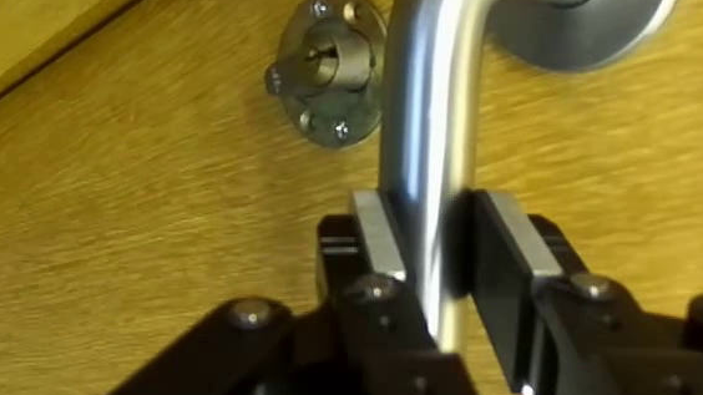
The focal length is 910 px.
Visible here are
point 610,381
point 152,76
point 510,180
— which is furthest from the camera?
point 152,76

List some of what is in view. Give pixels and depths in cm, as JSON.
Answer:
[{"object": "silver lever handle", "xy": [435, 69], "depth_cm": 16.4}, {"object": "lock cylinder", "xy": [333, 69], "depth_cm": 24.6}]

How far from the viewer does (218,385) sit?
0.347 feet

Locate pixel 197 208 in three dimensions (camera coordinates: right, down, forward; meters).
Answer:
(-0.054, 0.004, 0.317)

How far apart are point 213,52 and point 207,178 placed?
0.144ft

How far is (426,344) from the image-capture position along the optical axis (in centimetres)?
11.5

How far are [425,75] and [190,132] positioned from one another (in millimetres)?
165

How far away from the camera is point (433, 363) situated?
0.106 metres

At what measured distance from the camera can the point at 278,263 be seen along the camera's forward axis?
290mm

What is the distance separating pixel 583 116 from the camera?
21.6 cm

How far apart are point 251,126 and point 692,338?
0.186 metres

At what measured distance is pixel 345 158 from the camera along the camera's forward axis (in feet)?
0.866

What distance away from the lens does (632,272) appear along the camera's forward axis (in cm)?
21.8

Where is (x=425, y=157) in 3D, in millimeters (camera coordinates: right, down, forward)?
(13, -7, 165)

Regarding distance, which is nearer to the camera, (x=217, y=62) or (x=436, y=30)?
(x=436, y=30)

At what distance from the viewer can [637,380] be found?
0.105 m

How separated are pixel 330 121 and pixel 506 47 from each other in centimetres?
6.2

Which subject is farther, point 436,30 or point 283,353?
point 436,30
